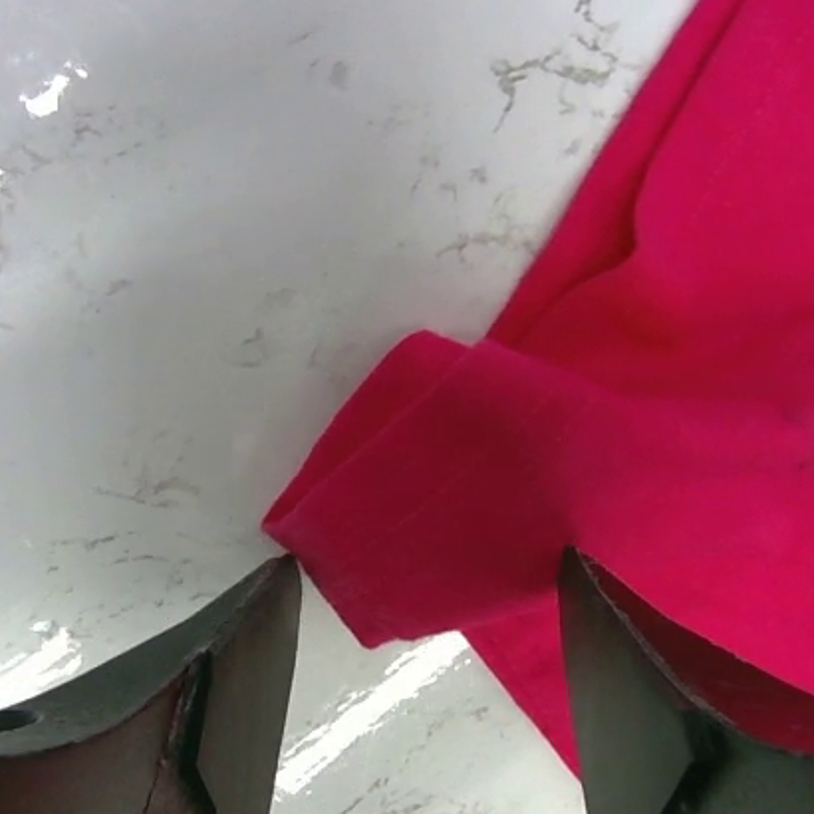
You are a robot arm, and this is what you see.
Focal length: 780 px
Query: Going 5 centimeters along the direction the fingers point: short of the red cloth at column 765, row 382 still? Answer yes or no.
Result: no
